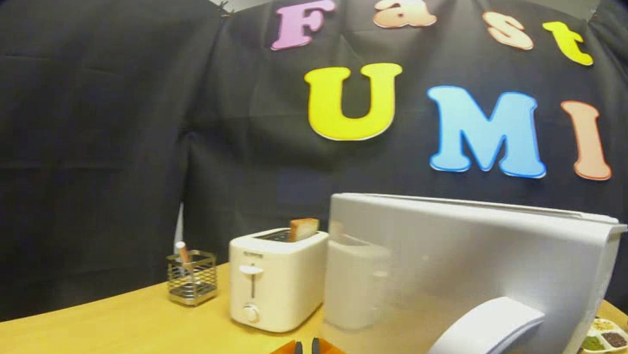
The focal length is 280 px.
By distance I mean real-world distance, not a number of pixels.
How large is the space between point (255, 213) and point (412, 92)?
63.6 centimetres

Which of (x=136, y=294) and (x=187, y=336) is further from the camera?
(x=136, y=294)

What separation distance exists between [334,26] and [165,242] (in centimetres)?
106.8

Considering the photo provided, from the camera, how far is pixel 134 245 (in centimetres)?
74.7

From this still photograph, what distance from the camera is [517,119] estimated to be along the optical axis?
656 mm

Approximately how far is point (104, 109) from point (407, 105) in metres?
0.91

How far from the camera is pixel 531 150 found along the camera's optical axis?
62.5 cm

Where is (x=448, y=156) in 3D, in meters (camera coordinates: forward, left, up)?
(0.708, -0.358, 0.077)

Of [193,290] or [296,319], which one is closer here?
[296,319]

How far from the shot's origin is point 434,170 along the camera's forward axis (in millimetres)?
716

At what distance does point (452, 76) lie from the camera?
2.456ft

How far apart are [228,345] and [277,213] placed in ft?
1.81

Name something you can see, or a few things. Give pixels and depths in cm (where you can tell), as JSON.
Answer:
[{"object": "white handle", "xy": [473, 345]}, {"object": "pale silver-white microwave door", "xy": [477, 272]}, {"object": "wire basket", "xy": [192, 278]}, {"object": "toaster", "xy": [276, 280], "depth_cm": 35.8}]

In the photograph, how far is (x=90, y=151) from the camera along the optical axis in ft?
2.13

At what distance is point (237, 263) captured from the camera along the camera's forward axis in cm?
37.6

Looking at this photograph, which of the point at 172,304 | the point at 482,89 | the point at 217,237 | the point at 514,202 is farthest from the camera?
the point at 217,237

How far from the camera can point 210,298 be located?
1.537 feet

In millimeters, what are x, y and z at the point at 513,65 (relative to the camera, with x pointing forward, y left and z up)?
(688, -631, 463)
